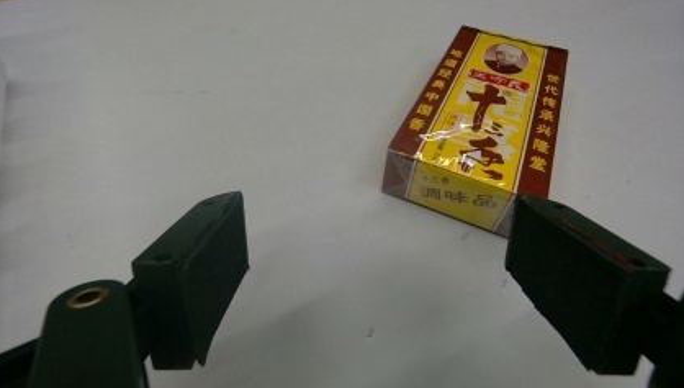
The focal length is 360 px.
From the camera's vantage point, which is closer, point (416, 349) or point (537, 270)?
point (537, 270)

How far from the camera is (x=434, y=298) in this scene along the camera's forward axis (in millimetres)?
123

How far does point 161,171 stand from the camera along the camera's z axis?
0.158 metres

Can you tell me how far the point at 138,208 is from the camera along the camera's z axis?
0.144m

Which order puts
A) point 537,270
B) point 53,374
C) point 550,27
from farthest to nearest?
point 550,27, point 537,270, point 53,374

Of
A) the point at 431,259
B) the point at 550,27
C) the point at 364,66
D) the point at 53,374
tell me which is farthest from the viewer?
the point at 550,27

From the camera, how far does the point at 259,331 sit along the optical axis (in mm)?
114

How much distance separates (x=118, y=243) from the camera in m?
0.134

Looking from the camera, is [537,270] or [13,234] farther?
[13,234]

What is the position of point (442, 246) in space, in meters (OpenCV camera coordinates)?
(0.039, 0.020, 0.136)

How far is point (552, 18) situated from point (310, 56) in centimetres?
19.2

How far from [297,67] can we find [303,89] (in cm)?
2.3

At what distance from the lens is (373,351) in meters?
0.111

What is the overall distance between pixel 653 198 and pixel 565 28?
0.537 ft

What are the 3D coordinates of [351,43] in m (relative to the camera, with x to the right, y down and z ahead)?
(0.006, -0.100, 0.235)

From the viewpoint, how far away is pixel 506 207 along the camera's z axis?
0.421 feet

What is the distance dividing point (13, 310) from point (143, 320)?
9.1 cm

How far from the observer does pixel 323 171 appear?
0.160m

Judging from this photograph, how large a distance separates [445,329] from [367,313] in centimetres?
2.6

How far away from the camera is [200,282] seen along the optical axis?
6.9 centimetres

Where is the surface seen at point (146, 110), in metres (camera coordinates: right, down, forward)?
(-0.102, -0.044, 0.185)

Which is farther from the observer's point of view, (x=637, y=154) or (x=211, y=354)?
(x=637, y=154)

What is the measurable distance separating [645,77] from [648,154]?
0.257 feet
